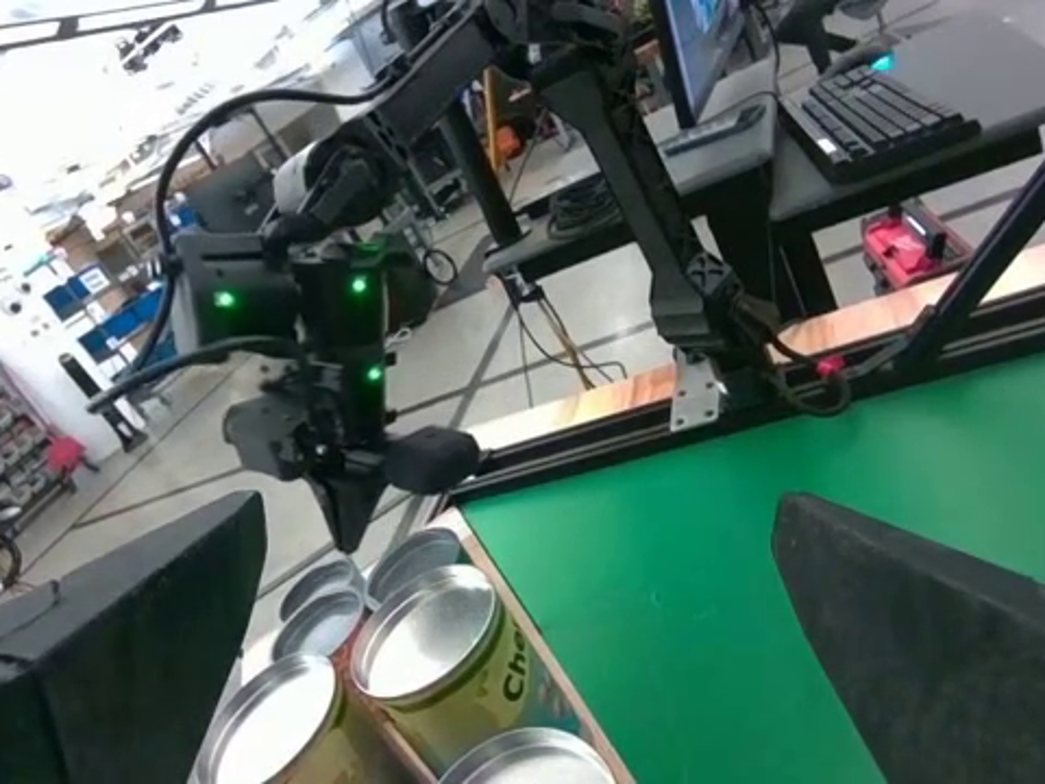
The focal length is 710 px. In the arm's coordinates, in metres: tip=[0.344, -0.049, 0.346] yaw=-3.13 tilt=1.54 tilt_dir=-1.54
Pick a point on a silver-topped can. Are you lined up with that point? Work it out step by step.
Silver-topped can: at (294, 739)
Going straight down, the gripper lands: below the picture
Gap right in the picture ≈ -0.143 m
Gap up in the picture ≈ 0.111 m
Picture right, in the arm's axes = (cos(yaw), sin(yaw)) = (cos(-3.13), sin(-3.13)) = (-1.000, -0.012)
Picture up, in the arm's axes = (-sin(yaw), cos(yaw)) = (0.012, -1.000)
Move = gap right × picture right + gap up × picture up = -0.143 × (-1.000, -0.012) + 0.111 × (0.012, -1.000) = (0.144, -0.109) m
New position = tip + move = (0.344, -0.049) + (0.144, -0.109) = (0.488, -0.158) m
Distance to move = √(0.144² + (-0.109)²) = 0.181 m
Lined up (within 0.02 m)? 0.181 ≥ 0.02, so no
